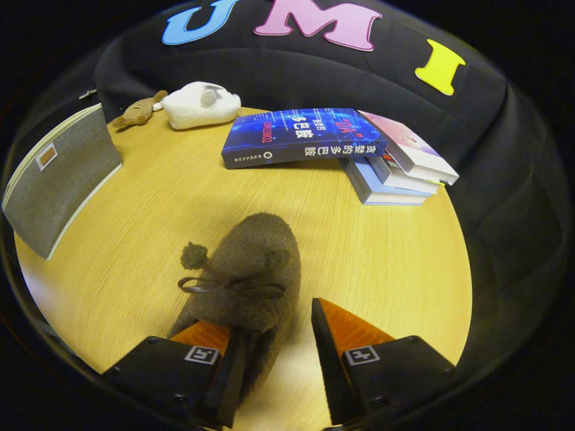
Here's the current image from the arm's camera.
Operator: How much further from the lens than the light wooden tabletop at pixel (391,258) is the surface at (177,112)? Use a full sentence.
Robot: The distance from the camera to the surface at (177,112) exceeds that to the light wooden tabletop at pixel (391,258) by 0.076 m.
Operator: what is distance of the white plush toy at pixel (199,105) to the camera
Use a full sentence.
Robot: From the viewpoint of this photo, the white plush toy at pixel (199,105) is 0.327 m away.
Operator: How far into the scene is the surface at (210,121), counting from the camera? Use a full sentence.
Robot: The surface at (210,121) sits 0.378 m from the camera.
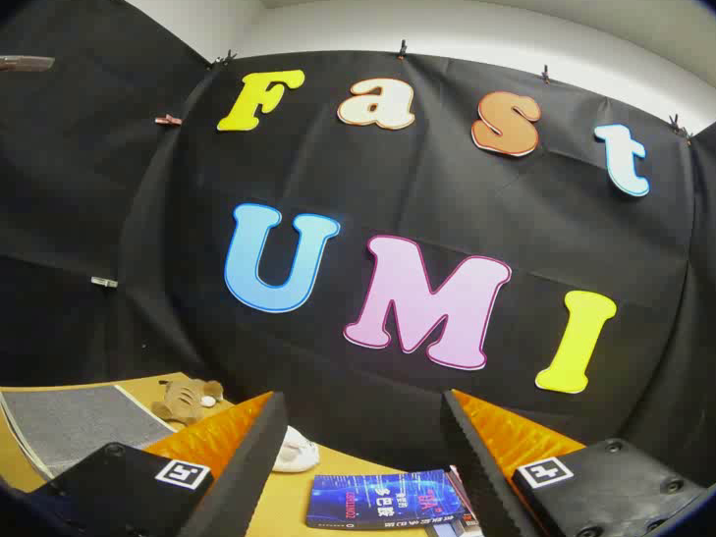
Operator: what is distance of the blue book at pixel (387,501) to the camera
Use a full sentence.
Robot: From the viewpoint of this photo, the blue book at pixel (387,501) is 0.422 m away.
Operator: How far into the scene is the surface at (411,411), counting from the camera? Use a full sentence.
Robot: The surface at (411,411) sits 0.739 m from the camera.
